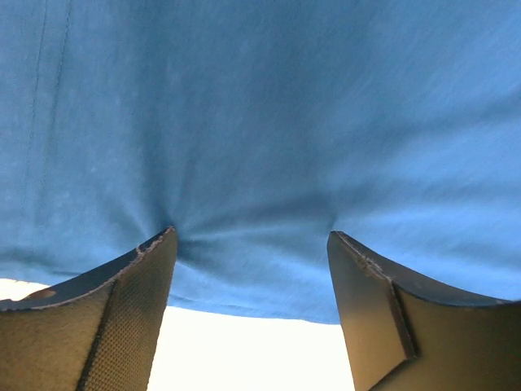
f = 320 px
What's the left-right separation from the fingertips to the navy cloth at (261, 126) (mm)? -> right 4 millimeters
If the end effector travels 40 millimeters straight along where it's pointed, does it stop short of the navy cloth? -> no
